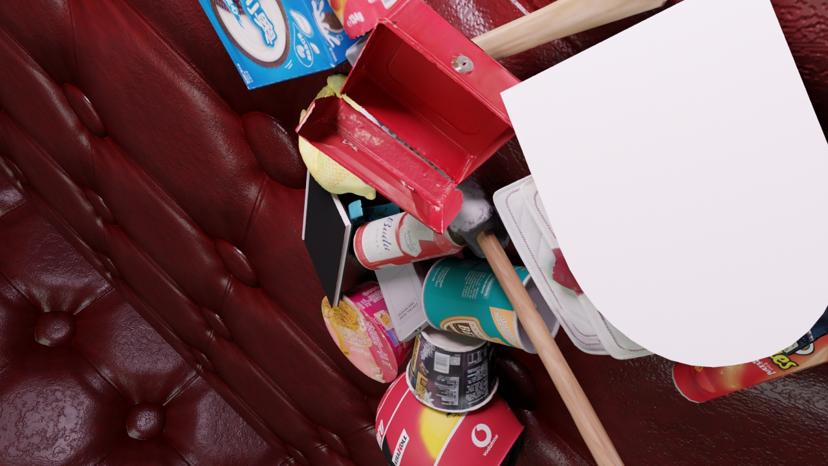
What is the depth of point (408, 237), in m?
0.737
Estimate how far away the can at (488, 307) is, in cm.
73.5
